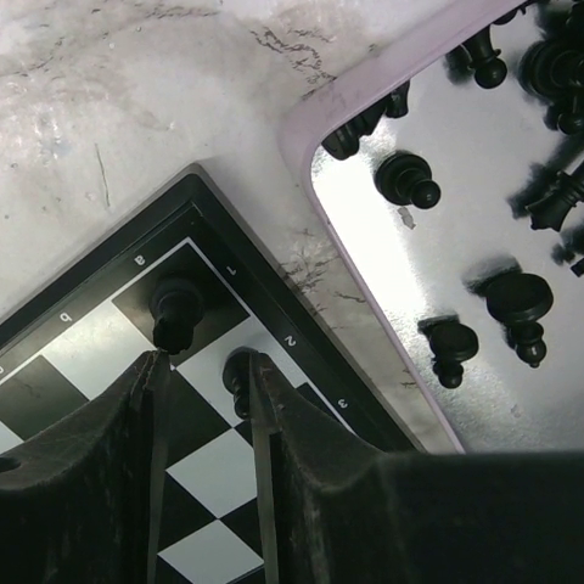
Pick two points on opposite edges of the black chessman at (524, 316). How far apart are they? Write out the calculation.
Real size ≈ 1.6 cm
Edges: (507, 328), (552, 298)
Apparent size = √((552 - 507)² + (328 - 298)²) = 54 px
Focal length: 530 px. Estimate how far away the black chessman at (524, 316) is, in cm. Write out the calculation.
Depth = focal length × real size / apparent size = 530 × 1.6 / 54 = 15.7 cm
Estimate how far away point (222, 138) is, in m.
0.162
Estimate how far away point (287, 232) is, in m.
0.175
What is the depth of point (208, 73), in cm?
15.5
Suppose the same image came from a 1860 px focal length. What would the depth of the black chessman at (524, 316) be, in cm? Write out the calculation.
Depth = focal length × real size / apparent size = 1860 × 1.6 / 54 = 55.1 cm
